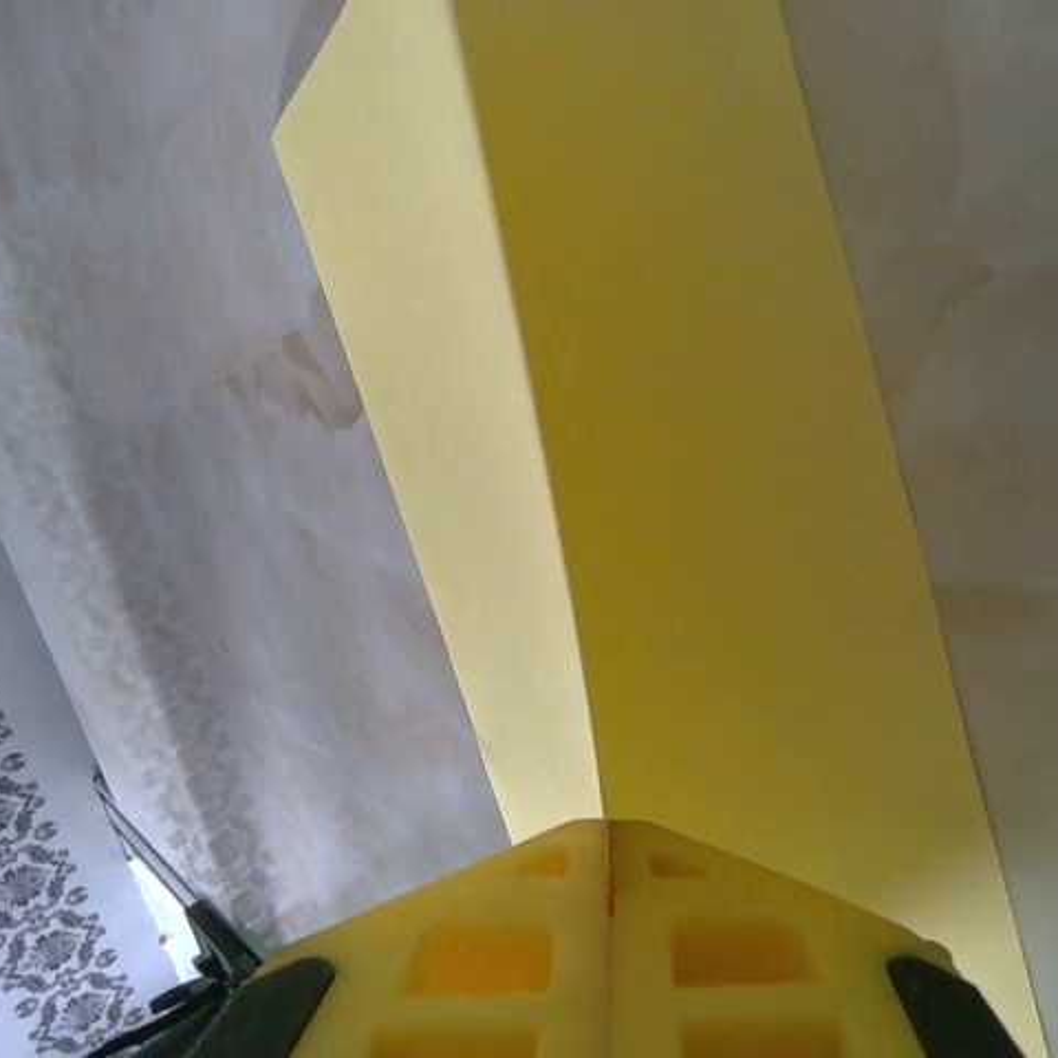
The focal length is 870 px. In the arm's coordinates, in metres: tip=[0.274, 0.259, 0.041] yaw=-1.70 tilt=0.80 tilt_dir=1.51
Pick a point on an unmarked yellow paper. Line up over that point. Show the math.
Unmarked yellow paper: pixel (567, 214)
Where the gripper would land: (679, 808)
Error right in the image: about -0.024 m
Error up in the image: about 0.061 m
Image right, in the arm's axes = (cos(yaw), sin(yaw)) = (cos(-1.70), sin(-1.70)) = (-0.129, -0.992)
Image up, in the arm's axes = (-sin(yaw), cos(yaw)) = (0.992, -0.129)
Move = error right * image right + error up * image up = -0.024 * (-0.129, -0.992) + 0.061 * (0.992, -0.129) = (0.064, 0.016) m
New position = tip + move = (0.274, 0.259) + (0.064, 0.016) = (0.338, 0.275) m
Distance to move = sqrt(0.064^2 + 0.016^2) = 0.066 m
Already lined up (within 0.02 m)? 0.066 >= 0.02, so no
